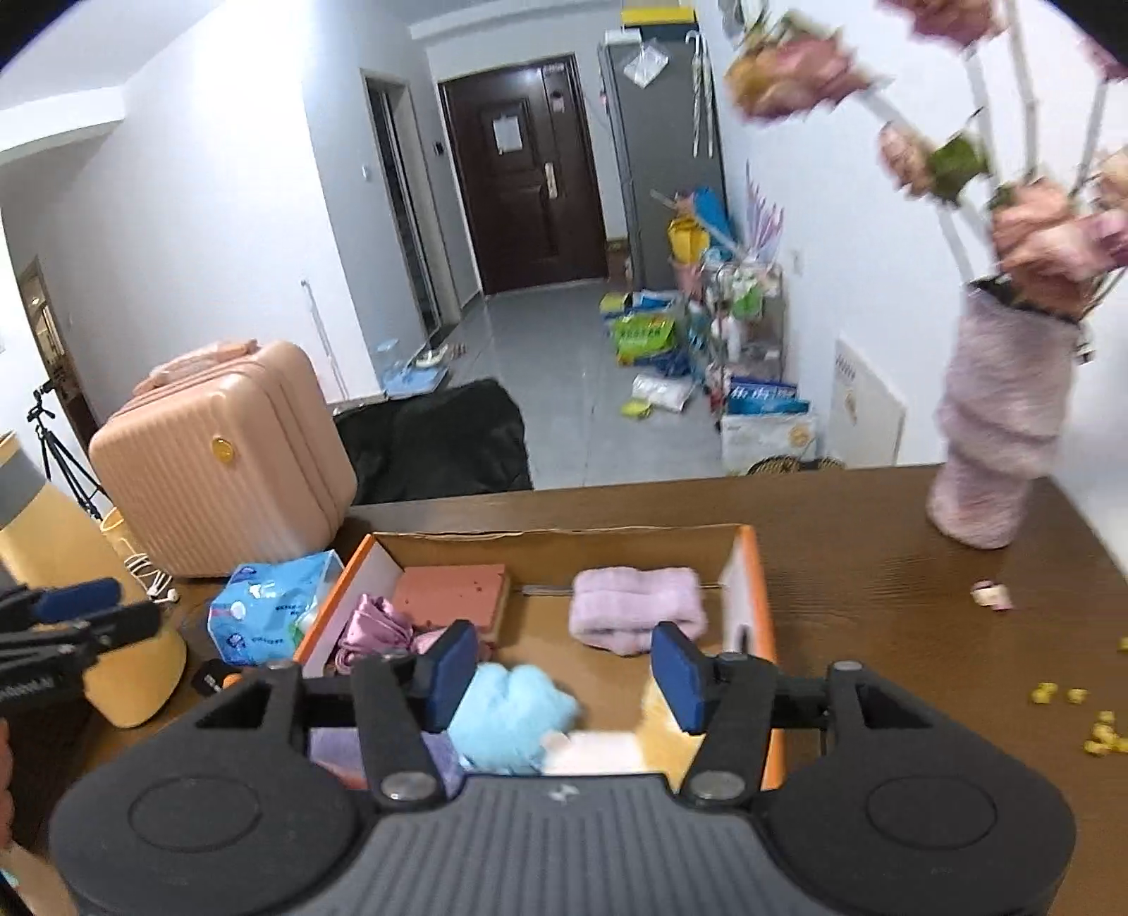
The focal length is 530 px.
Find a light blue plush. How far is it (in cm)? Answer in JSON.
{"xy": [510, 714], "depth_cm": 32.4}
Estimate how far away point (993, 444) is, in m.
0.334
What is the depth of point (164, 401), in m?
0.413
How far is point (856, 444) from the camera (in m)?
1.182
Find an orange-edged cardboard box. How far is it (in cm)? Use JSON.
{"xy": [746, 564], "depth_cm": 36.0}
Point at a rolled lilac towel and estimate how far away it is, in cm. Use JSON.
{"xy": [634, 605], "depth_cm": 38.4}
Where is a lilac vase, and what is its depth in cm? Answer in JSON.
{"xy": [1000, 430], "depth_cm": 32.2}
